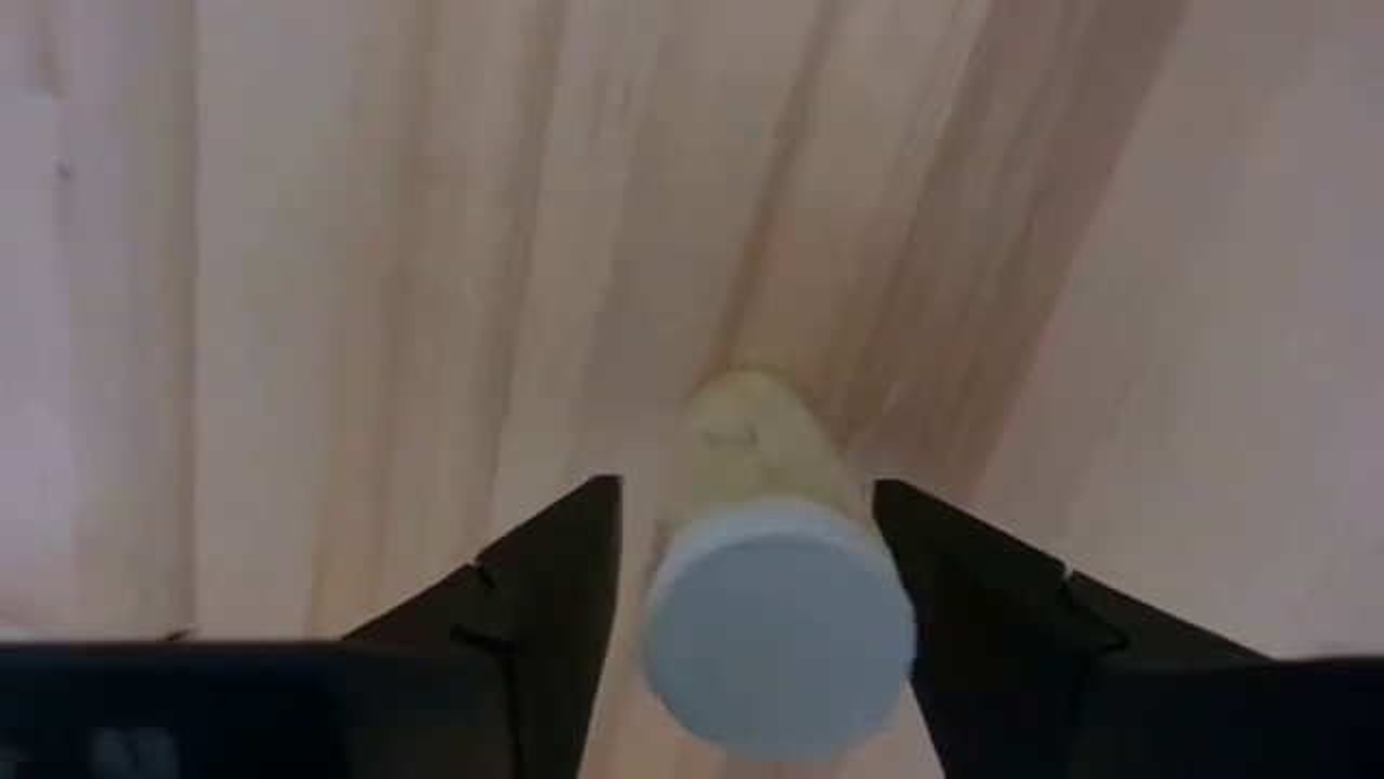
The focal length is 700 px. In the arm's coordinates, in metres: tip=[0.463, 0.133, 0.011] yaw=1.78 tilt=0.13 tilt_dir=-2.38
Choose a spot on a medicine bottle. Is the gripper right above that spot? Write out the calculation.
Medicine bottle: pixel (766, 585)
Spot straight below the gripper: (761, 518)
Offset right in the picture ~ -0.001 m
Offset up in the picture ~ 0.016 m (measured parallel to the ground, though from here the point appears below the landing spot)
Picture right, in the arm's axes = (cos(yaw), sin(yaw)) = (cos(1.78), sin(1.78)) = (-0.208, 0.978)
Picture up, in the arm's axes = (-sin(yaw), cos(yaw)) = (-0.978, -0.208)
Move = offset right * picture right + offset up * picture up = -0.001 * (-0.208, 0.978) + 0.016 * (-0.978, -0.208) = (-0.015, -0.004) m
New position = tip + move = (0.463, 0.133) + (-0.015, -0.004) = (0.448, 0.129) m
Length of the move = sqrt((-0.015)**2 + (-0.004)**2) = 0.016 m
Lined up (within 0.02 m)? 0.016 < 0.02, so yes
